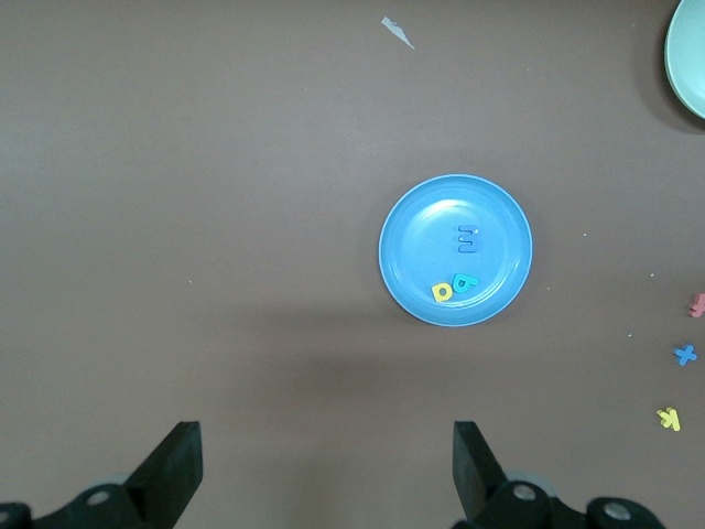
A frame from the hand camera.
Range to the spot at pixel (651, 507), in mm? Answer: about 607mm
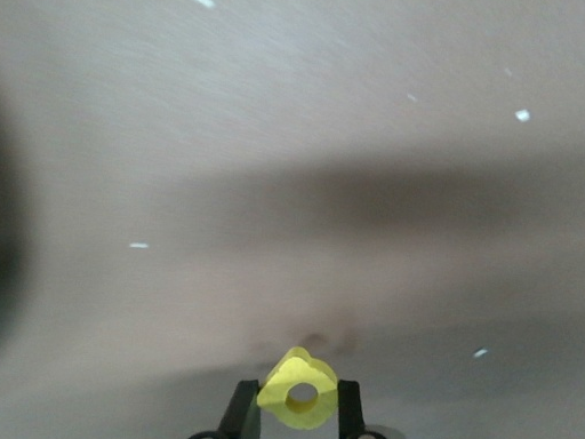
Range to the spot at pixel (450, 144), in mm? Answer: about 145mm
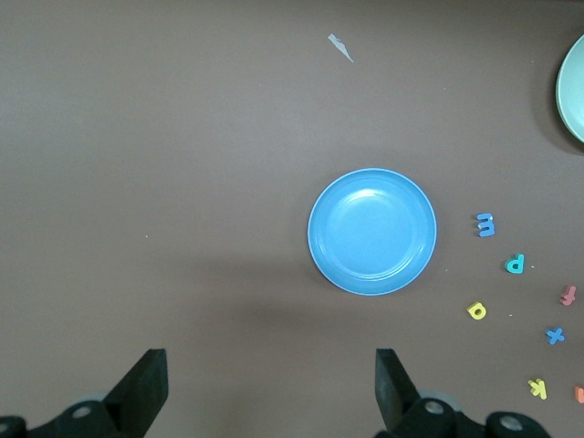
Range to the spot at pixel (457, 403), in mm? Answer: about 589mm
